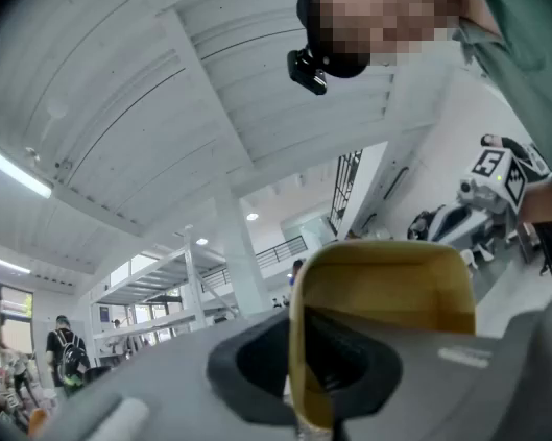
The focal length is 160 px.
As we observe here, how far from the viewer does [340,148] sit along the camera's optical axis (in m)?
1.800

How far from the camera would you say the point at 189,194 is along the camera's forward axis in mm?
1979

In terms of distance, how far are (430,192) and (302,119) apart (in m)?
3.279

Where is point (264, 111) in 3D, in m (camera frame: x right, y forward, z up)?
(-0.130, 1.417, 1.088)

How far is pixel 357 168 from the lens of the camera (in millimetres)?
3359

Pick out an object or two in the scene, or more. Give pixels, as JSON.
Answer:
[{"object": "container", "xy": [390, 289]}]

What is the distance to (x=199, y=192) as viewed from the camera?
1.935 meters

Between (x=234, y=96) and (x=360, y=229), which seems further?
(x=360, y=229)

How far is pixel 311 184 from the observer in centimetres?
698.9

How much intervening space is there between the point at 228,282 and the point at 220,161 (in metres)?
5.504

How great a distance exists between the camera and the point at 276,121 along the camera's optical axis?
155.2 centimetres

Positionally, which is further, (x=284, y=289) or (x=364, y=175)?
(x=284, y=289)

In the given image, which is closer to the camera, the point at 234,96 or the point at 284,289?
the point at 234,96

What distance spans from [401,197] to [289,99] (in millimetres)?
3991

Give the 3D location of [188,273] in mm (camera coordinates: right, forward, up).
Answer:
(-594, 966, -348)

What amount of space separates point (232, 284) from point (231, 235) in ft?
1.543

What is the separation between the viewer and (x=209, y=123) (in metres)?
1.343

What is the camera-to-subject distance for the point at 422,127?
2030 mm
